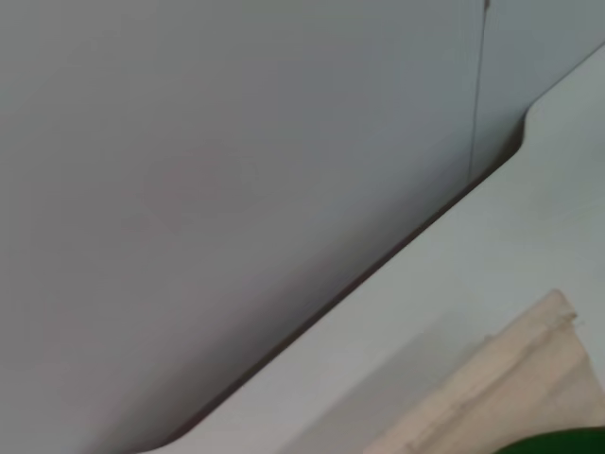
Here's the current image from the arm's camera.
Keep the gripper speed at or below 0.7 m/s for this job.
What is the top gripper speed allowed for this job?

0.7 m/s

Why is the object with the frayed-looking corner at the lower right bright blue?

It isn't bright blue; it is a pale beige or pinkish colour.

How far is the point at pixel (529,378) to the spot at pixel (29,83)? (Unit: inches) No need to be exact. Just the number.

9

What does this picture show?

A close, tilted view of plain grey and pale surfaces with a dark gap between them, plus a beige item and a bit of something green in the lower right corner.

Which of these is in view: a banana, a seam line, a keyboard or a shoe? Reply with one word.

Seam

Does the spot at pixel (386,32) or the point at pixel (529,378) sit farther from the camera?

spot at pixel (386,32)

